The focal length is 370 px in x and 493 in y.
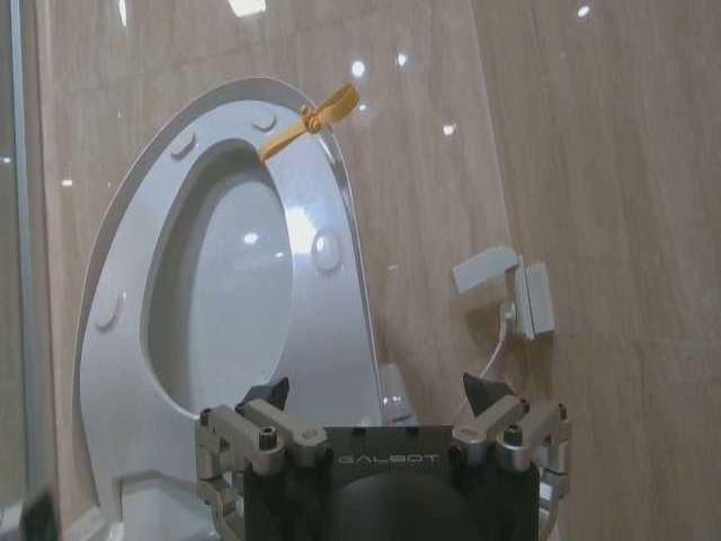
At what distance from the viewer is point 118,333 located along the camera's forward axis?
44.9 centimetres

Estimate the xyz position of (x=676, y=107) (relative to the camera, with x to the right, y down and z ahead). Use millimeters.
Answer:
(257, -109, 300)

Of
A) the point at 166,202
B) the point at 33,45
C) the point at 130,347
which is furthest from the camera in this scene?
the point at 33,45

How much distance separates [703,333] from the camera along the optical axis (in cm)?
29.3

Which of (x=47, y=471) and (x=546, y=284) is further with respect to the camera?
(x=47, y=471)

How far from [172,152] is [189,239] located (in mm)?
102

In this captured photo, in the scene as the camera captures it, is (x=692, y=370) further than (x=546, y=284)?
No

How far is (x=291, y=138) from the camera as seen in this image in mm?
508

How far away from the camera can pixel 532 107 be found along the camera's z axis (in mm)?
571

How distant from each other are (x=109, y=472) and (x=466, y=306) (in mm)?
606

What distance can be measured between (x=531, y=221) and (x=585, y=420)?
25.3cm

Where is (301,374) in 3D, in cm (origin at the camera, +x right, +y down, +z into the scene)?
(-7.4, 7.9, 40.5)

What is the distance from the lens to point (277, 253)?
1.680 feet

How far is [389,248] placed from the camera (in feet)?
2.481

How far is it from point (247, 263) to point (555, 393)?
1.638 ft

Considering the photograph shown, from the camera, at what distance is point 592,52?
0.407 metres

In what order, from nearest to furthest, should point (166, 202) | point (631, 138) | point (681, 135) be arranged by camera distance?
point (681, 135), point (631, 138), point (166, 202)

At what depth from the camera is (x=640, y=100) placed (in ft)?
1.113

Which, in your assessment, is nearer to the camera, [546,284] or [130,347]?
[130,347]

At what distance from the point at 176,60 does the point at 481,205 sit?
2.491 ft

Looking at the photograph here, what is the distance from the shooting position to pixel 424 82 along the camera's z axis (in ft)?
2.635

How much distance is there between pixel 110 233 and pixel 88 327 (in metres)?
0.119

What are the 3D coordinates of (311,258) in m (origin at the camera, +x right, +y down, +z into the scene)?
(-0.067, -0.020, 0.434)
